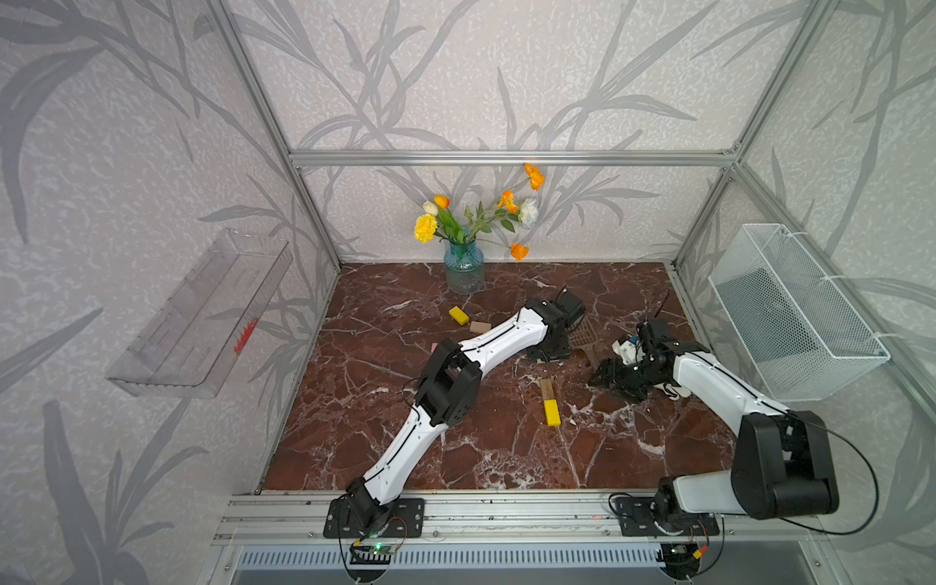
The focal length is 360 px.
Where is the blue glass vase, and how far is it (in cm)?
(464, 264), 105.9 cm
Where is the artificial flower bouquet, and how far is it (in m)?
(434, 223), 0.924 m
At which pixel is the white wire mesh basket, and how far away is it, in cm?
(818, 352), 60.9 cm
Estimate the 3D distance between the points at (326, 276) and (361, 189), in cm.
34.8
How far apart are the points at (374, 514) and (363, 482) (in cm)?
5.7
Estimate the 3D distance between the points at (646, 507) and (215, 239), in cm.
105.7
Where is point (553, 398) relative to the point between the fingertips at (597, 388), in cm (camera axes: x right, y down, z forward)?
-10.2, 3.5, 4.0
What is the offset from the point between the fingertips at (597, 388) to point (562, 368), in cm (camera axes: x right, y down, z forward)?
-6.3, -2.4, 11.2
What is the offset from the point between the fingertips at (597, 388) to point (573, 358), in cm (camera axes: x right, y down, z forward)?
-3.0, -5.0, 12.9
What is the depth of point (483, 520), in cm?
76.3
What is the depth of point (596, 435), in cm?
86.9
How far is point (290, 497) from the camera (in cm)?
81.0
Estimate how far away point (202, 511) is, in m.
0.713
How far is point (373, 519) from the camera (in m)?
0.648
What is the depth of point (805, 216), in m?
0.784
